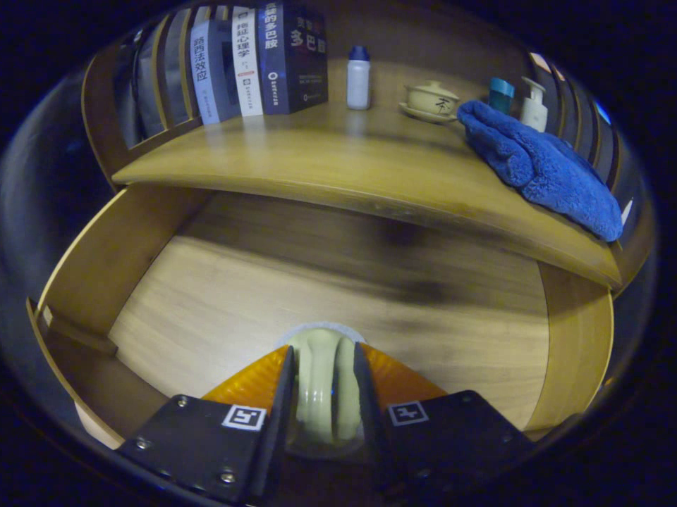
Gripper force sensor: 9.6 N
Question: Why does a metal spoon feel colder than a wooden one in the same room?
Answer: Metal conducts heat away from your hand faster than wood does, so it feels colder even at the same temperature.

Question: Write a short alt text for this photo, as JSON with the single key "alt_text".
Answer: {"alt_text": "A gripper holds a pale green object over a wooden drawer, with books, a lidded cup and a blue towel on the surface behind."}

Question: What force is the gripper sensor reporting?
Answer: The gripper force sensor reports 9.6 N.

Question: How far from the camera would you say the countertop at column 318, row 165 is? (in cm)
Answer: 13.7

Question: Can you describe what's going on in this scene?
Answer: A gripper with orange and black fingers is holding a pale green object at a pulled-out wooden drawer. On the wooden surface above are some books, a white bottle with a dark blue cap, a lidded cup on a saucer, a pump bottle and a bright blue cloth. The wide-angle lens makes the edges of the furniture look curved.

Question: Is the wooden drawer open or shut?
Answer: The drawer is open.

